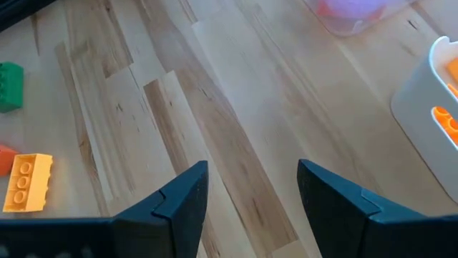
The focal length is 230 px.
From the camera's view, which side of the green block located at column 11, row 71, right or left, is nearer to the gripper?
right

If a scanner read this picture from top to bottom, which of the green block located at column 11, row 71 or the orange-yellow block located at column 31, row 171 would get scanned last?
the orange-yellow block

